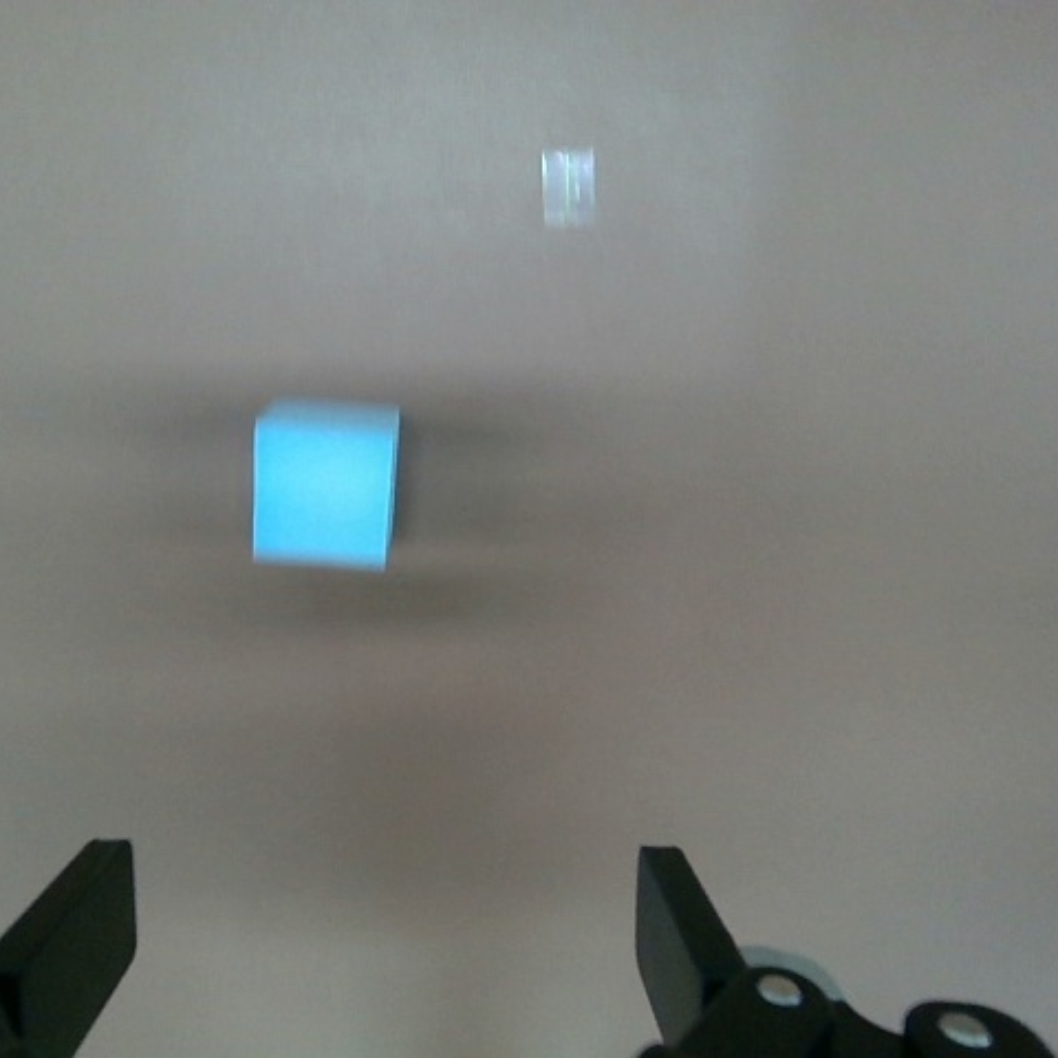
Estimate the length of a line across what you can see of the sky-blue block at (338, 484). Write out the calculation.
Actual span ~ 6.0 cm
Edge pixels: (254, 480), (393, 487)
Span in pixels = sqrt((393 - 254)**2 + (487 - 480)**2) = 139 px
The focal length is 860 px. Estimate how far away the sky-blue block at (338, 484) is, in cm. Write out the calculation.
Depth = focal length * actual span / span in pixels = 860 * 6.0 / 139 = 37.1 cm
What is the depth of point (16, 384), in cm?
41.7
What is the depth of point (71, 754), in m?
0.484
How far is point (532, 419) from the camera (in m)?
0.431
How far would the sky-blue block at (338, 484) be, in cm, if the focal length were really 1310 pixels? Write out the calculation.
Depth = focal length * actual span / span in pixels = 1310 * 6.0 / 139 = 56.5 cm
